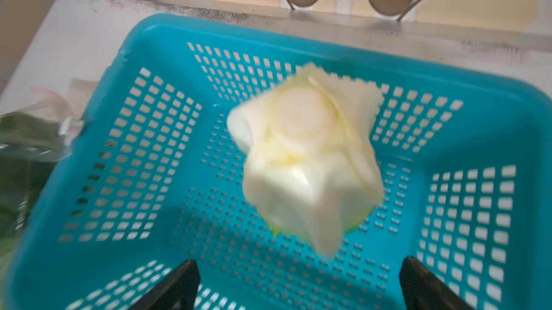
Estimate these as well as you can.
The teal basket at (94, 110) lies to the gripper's left.
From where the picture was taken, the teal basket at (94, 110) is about 18.5 cm away.
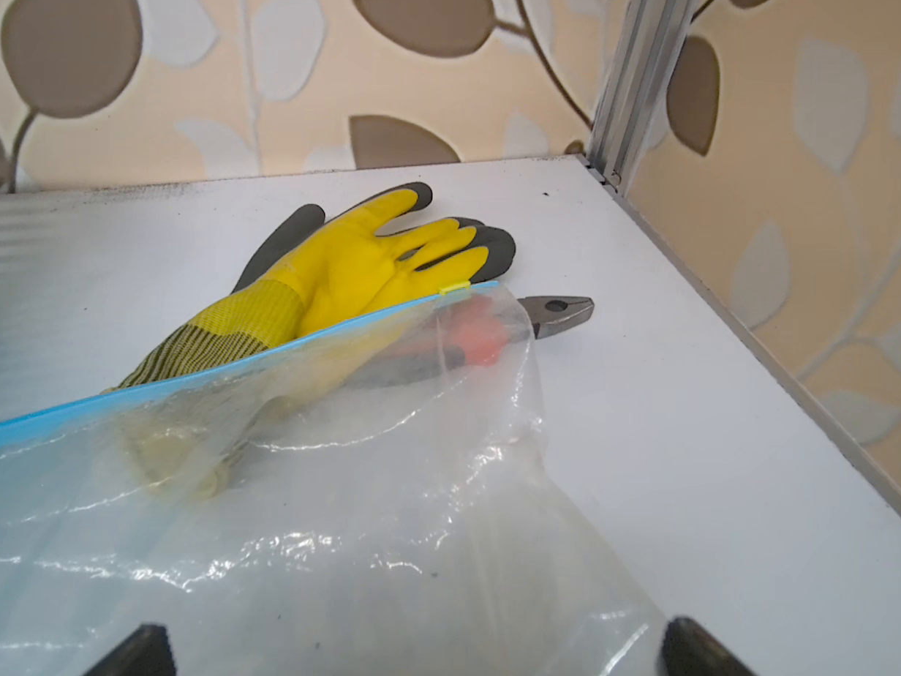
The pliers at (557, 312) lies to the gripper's right.
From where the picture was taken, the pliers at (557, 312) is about 29.1 cm away.
